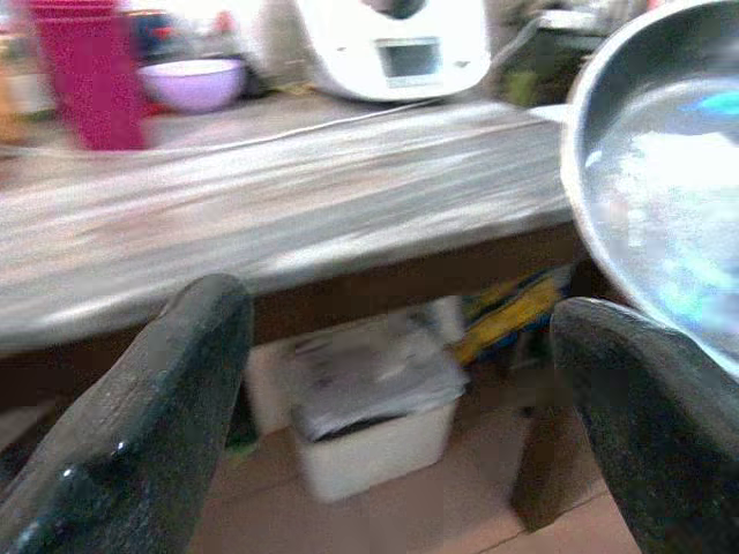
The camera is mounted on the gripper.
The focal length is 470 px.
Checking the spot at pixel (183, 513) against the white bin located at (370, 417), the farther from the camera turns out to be the white bin located at (370, 417).
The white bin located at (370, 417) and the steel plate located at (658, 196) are 703 mm apart.
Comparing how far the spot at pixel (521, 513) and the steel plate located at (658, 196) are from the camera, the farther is the spot at pixel (521, 513).
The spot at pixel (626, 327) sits 80 mm from the camera.
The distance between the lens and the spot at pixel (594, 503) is 921 mm.
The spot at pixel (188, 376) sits 69 mm from the camera.
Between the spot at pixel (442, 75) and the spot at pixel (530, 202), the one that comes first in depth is the spot at pixel (530, 202).
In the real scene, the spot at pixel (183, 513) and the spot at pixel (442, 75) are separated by 755 mm, point to point.
